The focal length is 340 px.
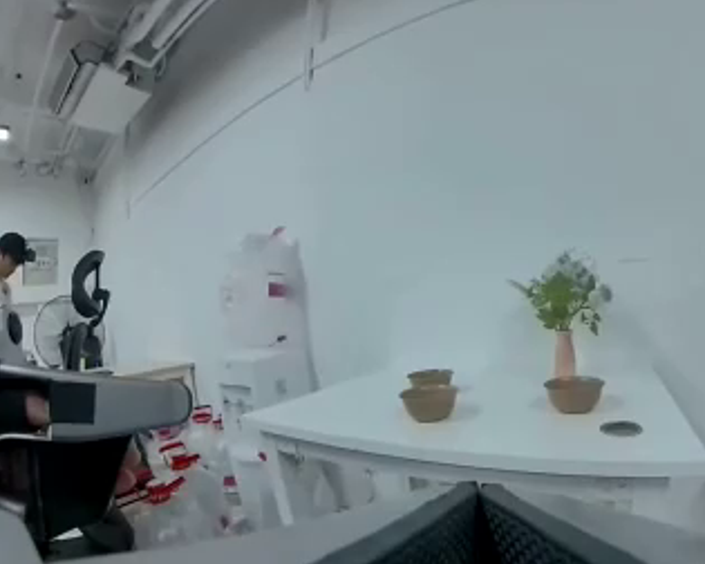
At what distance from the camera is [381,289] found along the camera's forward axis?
128.8 cm

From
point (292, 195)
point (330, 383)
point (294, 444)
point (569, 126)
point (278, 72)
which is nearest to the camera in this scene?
point (294, 444)

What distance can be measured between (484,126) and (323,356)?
3.638 feet

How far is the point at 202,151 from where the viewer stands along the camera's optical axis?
95.27 inches

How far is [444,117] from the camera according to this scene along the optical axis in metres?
1.152

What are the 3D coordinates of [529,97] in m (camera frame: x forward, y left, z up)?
(0.944, -0.527, 0.628)

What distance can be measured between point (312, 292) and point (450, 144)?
839mm

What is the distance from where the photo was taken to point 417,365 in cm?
116.8

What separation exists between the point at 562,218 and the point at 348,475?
53.83 inches

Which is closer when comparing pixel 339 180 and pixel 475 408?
pixel 475 408

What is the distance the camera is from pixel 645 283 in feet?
2.239

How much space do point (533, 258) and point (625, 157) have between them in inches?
16.28

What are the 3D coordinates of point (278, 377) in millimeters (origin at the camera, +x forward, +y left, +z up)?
(1399, 311, -376)

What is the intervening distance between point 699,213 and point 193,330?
2.725 meters

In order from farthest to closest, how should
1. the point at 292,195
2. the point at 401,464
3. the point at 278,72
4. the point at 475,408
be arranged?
the point at 278,72 > the point at 292,195 > the point at 475,408 > the point at 401,464

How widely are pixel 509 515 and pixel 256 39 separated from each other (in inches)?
109.12

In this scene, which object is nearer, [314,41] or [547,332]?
[547,332]

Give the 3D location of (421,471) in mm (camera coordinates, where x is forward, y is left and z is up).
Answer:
(483, -95, -301)

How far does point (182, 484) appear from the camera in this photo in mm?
1062

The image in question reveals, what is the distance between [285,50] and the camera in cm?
188.4

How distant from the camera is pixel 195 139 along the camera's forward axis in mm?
2532

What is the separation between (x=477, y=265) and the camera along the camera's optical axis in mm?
1033

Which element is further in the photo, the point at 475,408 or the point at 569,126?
the point at 569,126
